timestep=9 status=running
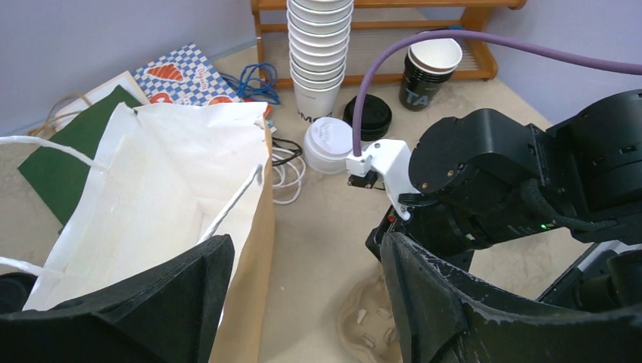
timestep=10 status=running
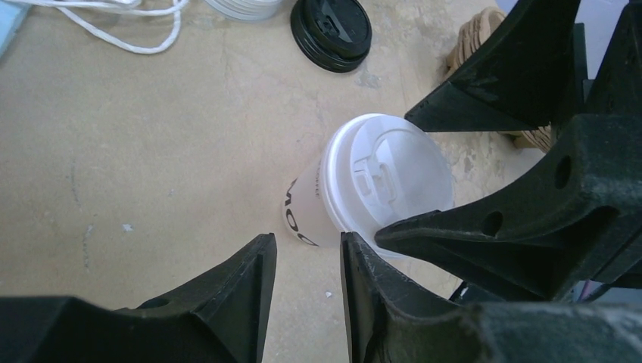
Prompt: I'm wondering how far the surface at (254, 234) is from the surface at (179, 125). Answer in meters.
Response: 0.104

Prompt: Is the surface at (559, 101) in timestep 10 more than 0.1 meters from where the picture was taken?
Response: Yes.

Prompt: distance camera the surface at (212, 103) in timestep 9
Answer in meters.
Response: 0.568

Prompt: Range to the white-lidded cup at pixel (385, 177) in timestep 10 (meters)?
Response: 0.184

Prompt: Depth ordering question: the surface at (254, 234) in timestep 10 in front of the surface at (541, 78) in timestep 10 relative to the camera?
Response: No.

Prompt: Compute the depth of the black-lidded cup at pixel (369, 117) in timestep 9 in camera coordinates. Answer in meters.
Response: 0.583

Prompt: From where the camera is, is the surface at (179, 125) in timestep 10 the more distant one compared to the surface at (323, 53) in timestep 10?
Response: No.

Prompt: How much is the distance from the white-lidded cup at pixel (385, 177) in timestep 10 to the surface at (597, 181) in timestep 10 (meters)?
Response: 0.120

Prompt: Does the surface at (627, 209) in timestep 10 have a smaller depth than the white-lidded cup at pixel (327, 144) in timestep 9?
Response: Yes.

